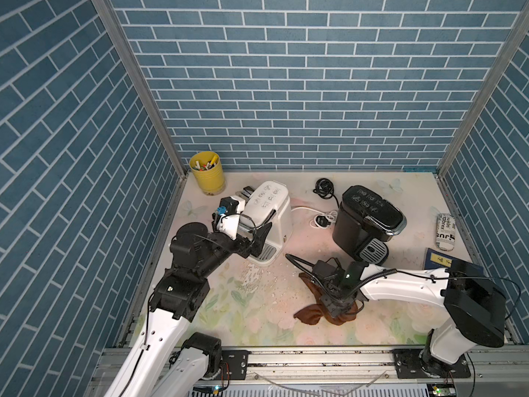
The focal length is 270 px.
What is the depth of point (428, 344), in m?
0.670
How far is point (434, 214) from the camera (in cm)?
109.2
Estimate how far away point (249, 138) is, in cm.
112.9
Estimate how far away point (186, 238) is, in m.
0.502
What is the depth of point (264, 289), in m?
0.892
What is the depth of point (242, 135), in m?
1.114
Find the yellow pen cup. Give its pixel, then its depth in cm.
(207, 168), 103.9 cm
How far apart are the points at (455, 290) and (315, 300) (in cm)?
45.8
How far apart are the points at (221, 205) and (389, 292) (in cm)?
38.5
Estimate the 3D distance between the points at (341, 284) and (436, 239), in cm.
55.0
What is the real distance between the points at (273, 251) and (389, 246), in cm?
41.7
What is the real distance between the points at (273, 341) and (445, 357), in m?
0.449
